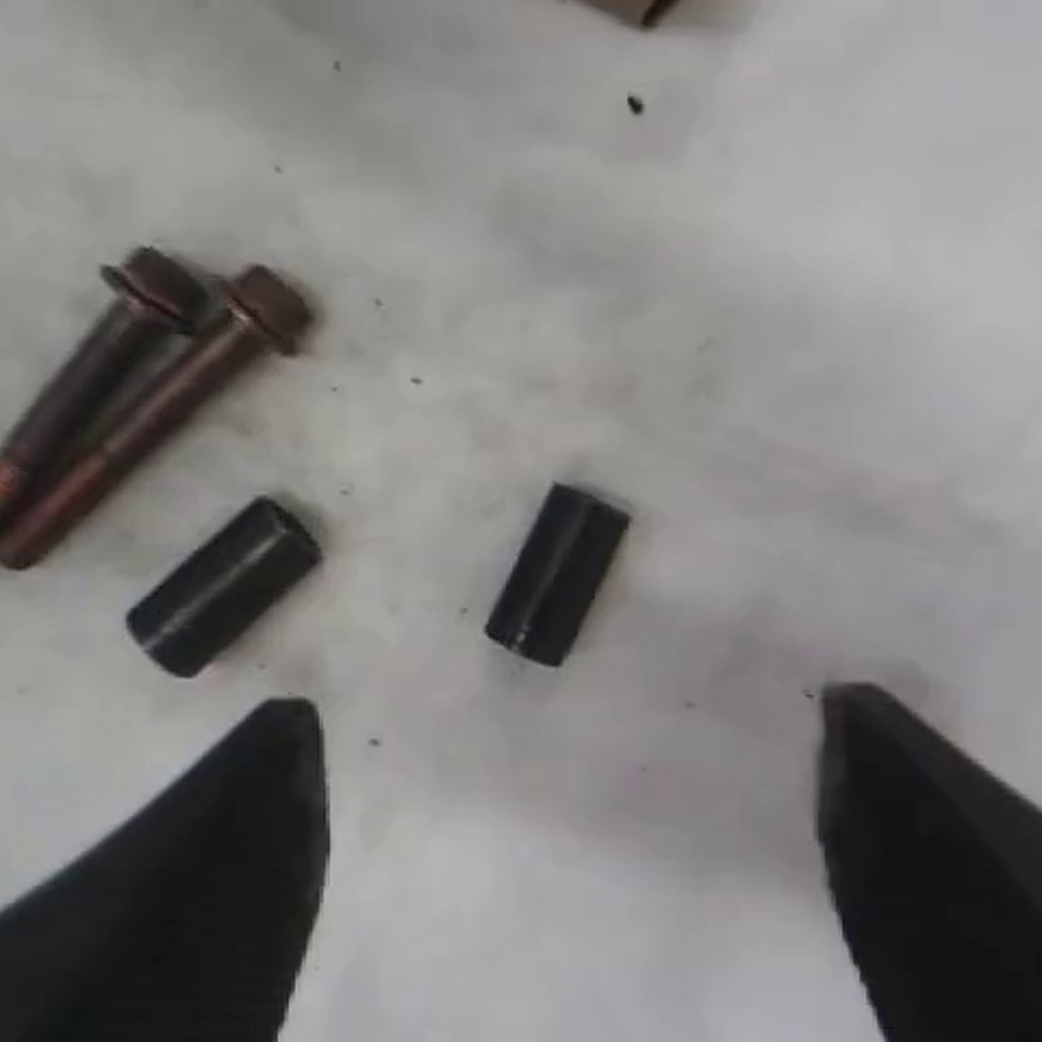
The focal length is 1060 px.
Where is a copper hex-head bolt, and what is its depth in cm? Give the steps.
Location: (265, 315)
Opposite edges: (39, 561), (289, 287)
Apparent span = √((289 − 39)² + (561 − 287)²) = 371 px
Real span ≈ 7.3 cm
Distance from the camera = focal length × real span / apparent span = 1060 × 7.3 / 371 = 20.9 cm
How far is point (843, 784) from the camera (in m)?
0.110
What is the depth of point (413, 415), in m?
0.220
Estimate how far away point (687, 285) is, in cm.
22.7
